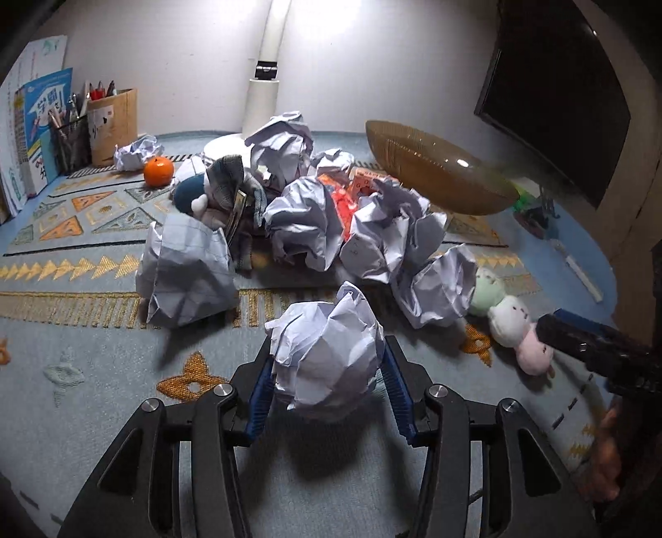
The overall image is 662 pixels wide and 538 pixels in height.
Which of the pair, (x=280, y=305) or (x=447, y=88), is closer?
(x=280, y=305)

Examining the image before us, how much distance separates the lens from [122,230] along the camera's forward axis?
179 millimetres

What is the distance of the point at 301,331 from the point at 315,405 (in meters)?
0.03

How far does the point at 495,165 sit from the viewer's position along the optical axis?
527 millimetres

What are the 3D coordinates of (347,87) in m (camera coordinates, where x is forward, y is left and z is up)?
(0.360, -0.034, 0.337)

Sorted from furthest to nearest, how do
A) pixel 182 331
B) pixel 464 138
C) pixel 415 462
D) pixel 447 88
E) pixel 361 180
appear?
1. pixel 464 138
2. pixel 447 88
3. pixel 361 180
4. pixel 182 331
5. pixel 415 462

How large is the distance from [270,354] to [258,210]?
0.302 ft

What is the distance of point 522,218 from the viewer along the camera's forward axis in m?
0.42

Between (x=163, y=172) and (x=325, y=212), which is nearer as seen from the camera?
(x=325, y=212)

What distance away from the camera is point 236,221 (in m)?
0.16

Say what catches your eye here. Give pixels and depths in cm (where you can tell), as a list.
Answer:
- crumpled white paper ball (327, 356): 8.7 cm
- blue plush (194, 194): 17.0 cm
- dark monitor (554, 91)

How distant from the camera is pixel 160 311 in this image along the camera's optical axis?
0.10m

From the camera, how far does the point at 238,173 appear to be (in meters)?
0.15

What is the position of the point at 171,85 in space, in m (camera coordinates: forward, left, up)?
(0.277, 0.267, 0.325)

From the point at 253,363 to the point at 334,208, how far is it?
108 mm

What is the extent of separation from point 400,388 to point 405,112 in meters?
0.51

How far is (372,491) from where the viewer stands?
3.60 inches

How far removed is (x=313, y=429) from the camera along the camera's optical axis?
112 millimetres
